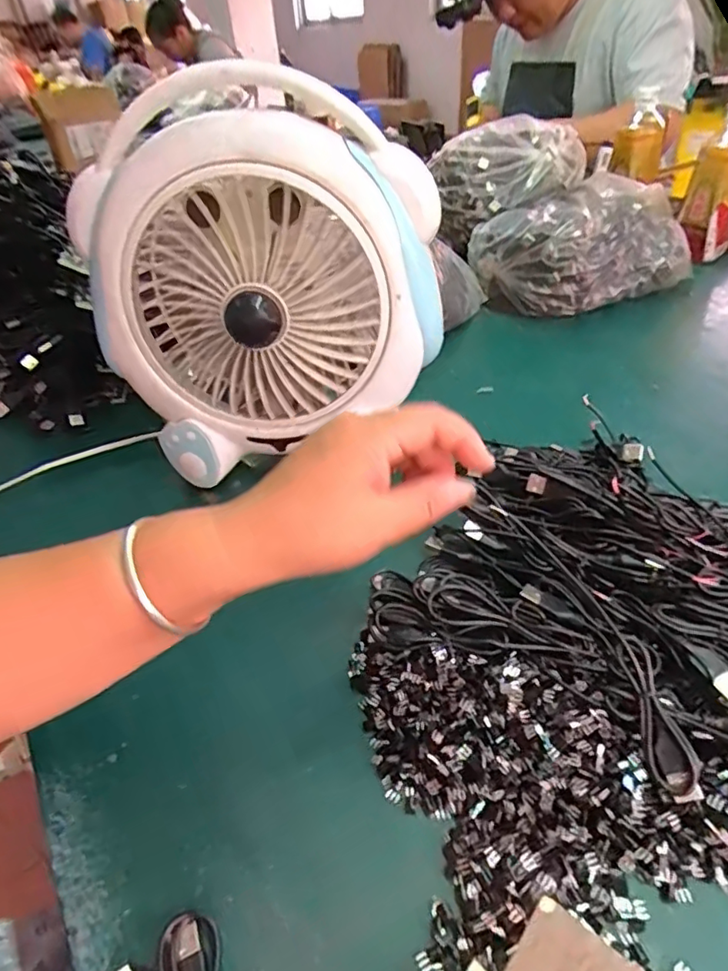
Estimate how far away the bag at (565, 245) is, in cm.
73.0
